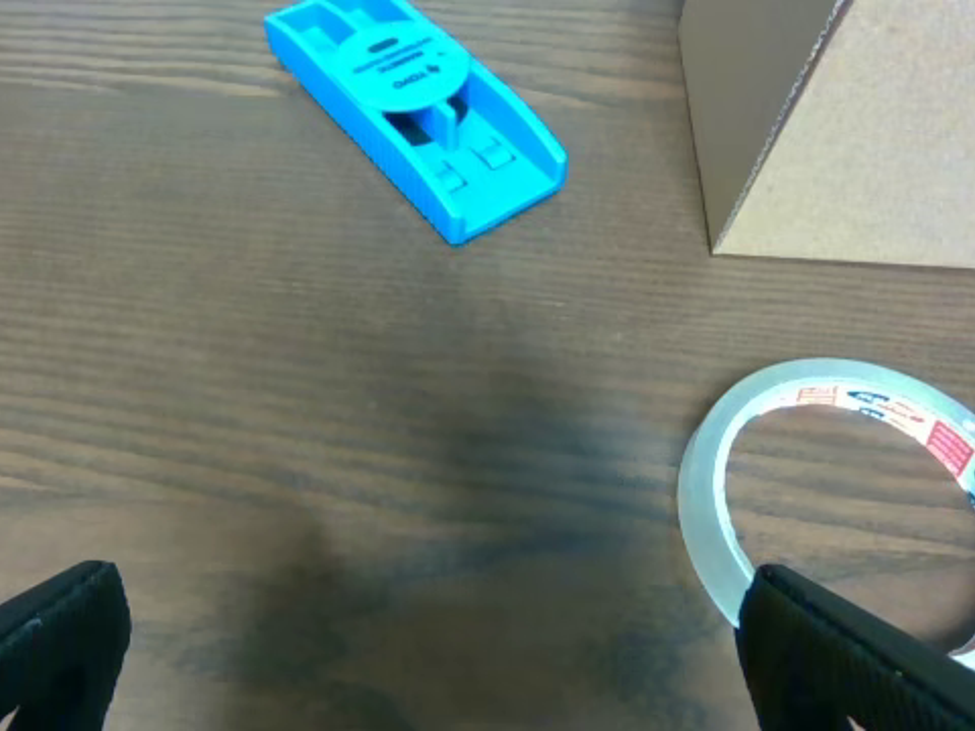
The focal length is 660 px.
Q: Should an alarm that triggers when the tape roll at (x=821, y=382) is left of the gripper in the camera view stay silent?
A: yes
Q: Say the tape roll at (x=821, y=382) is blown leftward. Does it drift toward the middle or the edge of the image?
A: the middle
